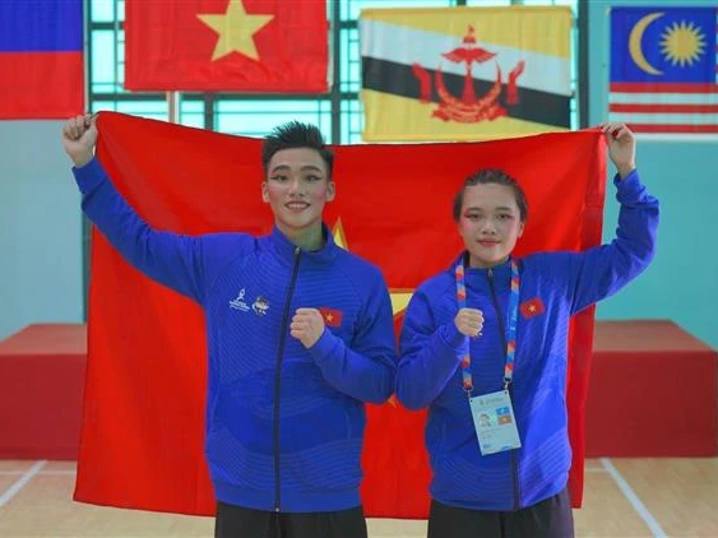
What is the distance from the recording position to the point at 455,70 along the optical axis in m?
6.16

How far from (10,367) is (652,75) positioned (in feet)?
14.7

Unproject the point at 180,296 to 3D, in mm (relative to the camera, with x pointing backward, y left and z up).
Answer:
(-3027, 573, -88)

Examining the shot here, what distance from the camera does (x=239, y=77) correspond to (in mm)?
5393

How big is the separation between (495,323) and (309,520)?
2.18 feet

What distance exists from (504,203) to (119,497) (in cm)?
156

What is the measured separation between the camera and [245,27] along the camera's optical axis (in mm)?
5452

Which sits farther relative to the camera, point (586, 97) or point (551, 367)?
point (586, 97)

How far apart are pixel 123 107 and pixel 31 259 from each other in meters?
1.42

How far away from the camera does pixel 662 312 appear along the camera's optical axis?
7.51 metres

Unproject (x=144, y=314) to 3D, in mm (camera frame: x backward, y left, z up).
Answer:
(-3007, 682, -144)

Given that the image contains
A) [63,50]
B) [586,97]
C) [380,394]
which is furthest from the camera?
[586,97]

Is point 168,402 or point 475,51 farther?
point 475,51

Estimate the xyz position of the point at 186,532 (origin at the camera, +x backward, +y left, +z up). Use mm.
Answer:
(-4383, 800, -1223)

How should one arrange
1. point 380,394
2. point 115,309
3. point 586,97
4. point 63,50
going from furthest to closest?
point 586,97
point 63,50
point 115,309
point 380,394

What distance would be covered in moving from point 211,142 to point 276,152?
68 cm

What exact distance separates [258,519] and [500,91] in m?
4.39

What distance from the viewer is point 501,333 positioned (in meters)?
2.34

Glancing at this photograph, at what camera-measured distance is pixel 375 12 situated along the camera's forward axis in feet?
20.1

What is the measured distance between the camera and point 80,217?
7470mm

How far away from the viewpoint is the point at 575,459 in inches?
112

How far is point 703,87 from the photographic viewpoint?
6.29 meters

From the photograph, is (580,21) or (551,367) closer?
(551,367)
